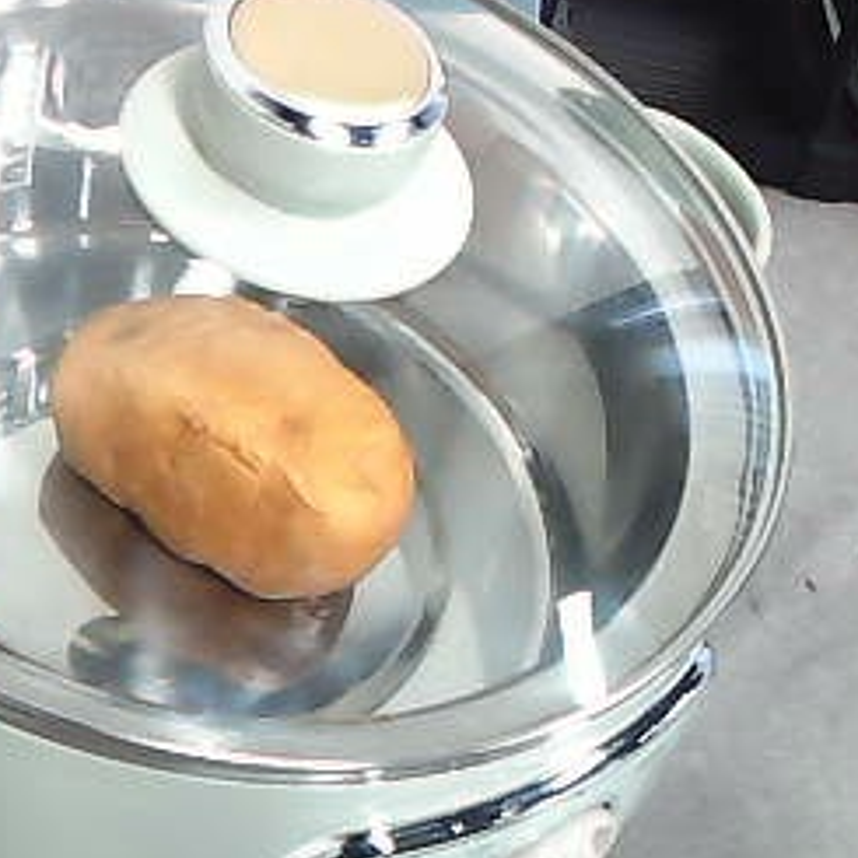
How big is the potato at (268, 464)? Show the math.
Real size ~ 9.0 cm
Edges: (91, 318), (380, 556)
Size in the image = sqrt((380 - 91)**2 + (556 - 318)**2) = 374 px
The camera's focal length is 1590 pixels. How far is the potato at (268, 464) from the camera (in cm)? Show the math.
Distance = focal length * real size / size in the image = 1590 * 9.0 / 374 = 38.3 cm
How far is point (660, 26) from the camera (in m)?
0.677
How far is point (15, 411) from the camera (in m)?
0.418
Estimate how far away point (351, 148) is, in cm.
28.9
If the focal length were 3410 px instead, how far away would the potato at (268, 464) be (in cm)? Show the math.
Distance = focal length * real size / size in the image = 3410 * 9.0 / 374 = 82.1 cm
